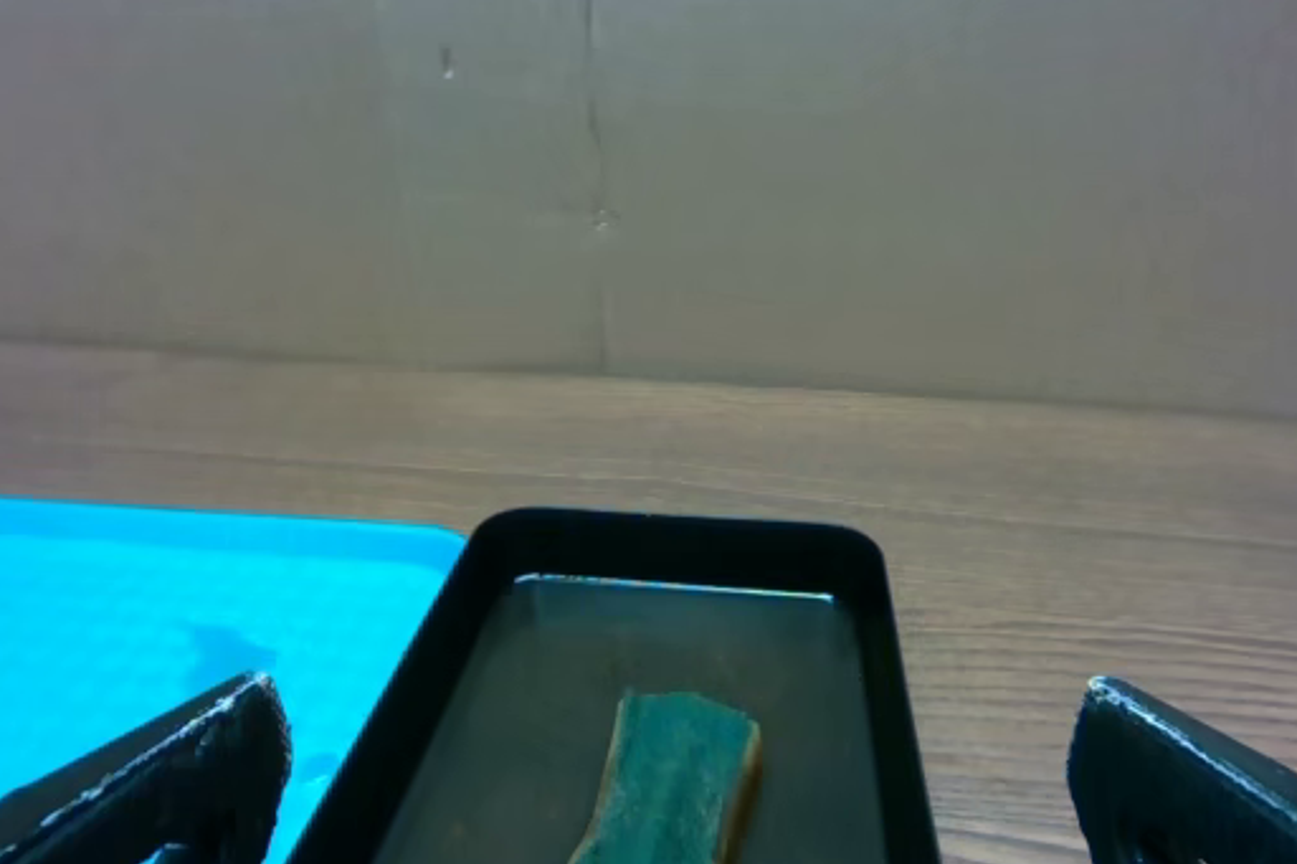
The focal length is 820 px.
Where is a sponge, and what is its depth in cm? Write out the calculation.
Pixel: (677, 753)
Opposite edges: (603, 777), (740, 822)
Apparent span = sqrt((740 - 603)^2 + (822 - 777)^2) = 144 px
Real span ≈ 4.7 cm
Distance from the camera = focal length * real span / apparent span = 820 * 4.7 / 144 = 26.8 cm
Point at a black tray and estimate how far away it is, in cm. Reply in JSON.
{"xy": [685, 538], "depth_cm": 39.2}
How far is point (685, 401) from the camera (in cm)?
60.7
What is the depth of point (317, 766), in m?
0.307
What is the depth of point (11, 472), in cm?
50.9
